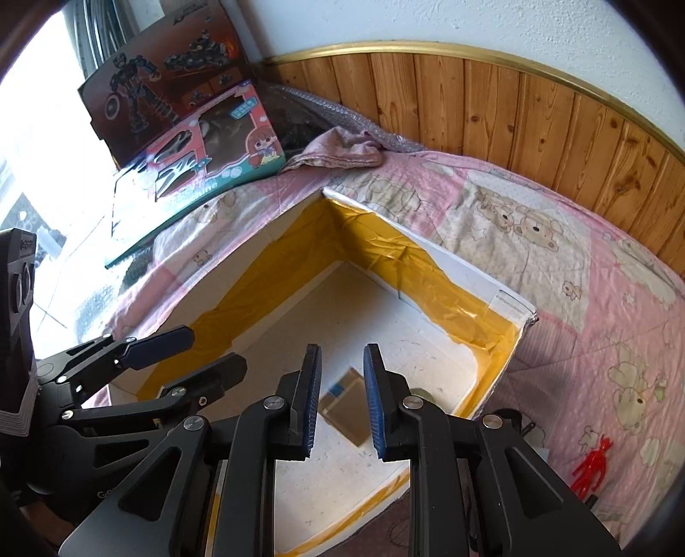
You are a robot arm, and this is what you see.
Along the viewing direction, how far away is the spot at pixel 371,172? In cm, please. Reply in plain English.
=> Approximately 45.4 cm.
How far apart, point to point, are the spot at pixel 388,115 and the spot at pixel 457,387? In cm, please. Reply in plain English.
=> Straight line: 49.6 cm.
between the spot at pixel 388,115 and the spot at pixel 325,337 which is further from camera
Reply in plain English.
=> The more distant is the spot at pixel 388,115.
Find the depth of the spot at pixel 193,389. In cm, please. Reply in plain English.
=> 10.7 cm or so.
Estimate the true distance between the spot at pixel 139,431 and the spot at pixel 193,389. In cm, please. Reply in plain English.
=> My estimate is 3.7 cm.
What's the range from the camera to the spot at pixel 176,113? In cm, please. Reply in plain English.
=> It's roughly 47.4 cm from the lens.
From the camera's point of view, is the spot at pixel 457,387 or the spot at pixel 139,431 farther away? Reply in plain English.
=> The spot at pixel 457,387 is deeper.
